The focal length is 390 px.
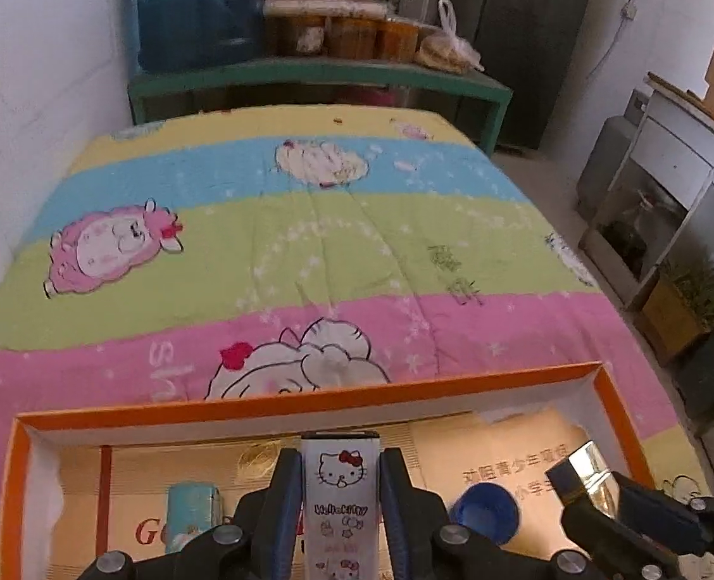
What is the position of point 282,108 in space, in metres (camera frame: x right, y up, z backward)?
(-0.096, 0.249, -0.480)

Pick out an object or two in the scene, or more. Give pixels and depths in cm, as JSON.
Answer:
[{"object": "orange-rimmed tray", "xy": [283, 409], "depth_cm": 15.2}, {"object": "gold case", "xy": [583, 461], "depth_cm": 12.4}, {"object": "white Hello Kitty case", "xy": [340, 525], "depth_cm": 10.4}, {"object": "green bench", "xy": [314, 75], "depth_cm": 68.4}, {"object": "teal cylinder", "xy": [192, 509], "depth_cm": 12.4}, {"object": "striped cartoon quilt", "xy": [347, 247], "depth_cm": 27.2}]

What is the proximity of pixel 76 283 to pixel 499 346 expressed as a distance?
0.942ft

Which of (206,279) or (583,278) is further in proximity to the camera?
(583,278)

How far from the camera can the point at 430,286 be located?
255mm

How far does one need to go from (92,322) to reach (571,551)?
25.6cm

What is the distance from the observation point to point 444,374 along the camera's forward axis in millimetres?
205

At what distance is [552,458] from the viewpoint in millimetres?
171

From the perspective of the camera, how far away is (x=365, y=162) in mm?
377

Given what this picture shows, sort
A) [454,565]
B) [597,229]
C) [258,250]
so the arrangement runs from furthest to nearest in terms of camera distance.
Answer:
[597,229], [258,250], [454,565]

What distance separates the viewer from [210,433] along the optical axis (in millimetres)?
152

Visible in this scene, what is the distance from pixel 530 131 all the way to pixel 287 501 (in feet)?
7.350

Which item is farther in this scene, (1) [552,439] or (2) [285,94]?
(2) [285,94]

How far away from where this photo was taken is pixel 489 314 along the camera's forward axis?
245 millimetres

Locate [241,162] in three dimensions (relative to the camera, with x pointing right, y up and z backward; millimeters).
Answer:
(-109, 127, -352)

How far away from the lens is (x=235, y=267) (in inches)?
9.66

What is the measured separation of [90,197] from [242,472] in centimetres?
30.7

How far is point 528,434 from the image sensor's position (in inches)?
7.09
